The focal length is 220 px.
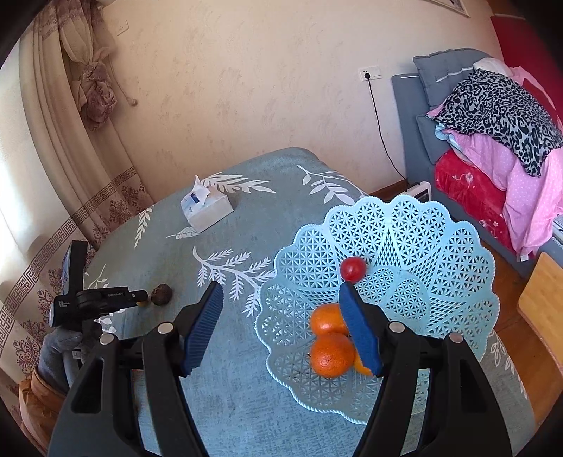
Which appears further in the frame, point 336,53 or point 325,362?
point 336,53

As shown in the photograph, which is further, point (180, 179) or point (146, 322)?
point (180, 179)

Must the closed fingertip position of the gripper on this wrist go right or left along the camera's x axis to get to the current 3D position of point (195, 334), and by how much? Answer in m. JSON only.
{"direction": "left", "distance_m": 0.036}

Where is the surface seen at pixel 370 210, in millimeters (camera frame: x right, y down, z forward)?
(104, -24, 232)

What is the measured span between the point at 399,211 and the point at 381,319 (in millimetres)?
170

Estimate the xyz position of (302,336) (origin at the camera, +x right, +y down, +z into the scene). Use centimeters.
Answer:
(2.2, 10.2, 19.0)

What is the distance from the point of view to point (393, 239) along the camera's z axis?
22.1 cm

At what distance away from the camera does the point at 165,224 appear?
0.52 metres

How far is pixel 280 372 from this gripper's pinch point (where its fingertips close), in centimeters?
7.6

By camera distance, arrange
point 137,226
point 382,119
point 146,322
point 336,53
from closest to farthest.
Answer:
point 146,322 < point 137,226 < point 336,53 < point 382,119

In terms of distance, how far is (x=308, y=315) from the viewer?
0.693 feet

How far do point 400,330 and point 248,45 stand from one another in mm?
1316

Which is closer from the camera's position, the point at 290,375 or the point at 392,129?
the point at 290,375

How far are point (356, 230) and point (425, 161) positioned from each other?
4.482 ft

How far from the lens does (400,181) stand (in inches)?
58.17

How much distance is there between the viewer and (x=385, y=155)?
1.34 m

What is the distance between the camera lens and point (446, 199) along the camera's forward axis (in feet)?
3.53

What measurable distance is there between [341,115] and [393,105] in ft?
1.44

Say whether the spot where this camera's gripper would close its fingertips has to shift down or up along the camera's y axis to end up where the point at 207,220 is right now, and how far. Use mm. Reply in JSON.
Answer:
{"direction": "up", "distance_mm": 58}

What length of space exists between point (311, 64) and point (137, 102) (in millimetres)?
1012

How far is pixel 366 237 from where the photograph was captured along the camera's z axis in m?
0.24

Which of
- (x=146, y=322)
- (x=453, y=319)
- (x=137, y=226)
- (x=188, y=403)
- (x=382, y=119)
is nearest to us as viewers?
(x=453, y=319)

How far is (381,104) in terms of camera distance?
1143mm

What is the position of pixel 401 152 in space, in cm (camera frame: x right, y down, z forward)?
(91.4, -58.3, 135.6)

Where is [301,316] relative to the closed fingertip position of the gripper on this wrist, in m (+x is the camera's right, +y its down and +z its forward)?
(0.022, 0.051, 0.079)

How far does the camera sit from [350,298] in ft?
0.33

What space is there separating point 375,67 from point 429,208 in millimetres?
1394
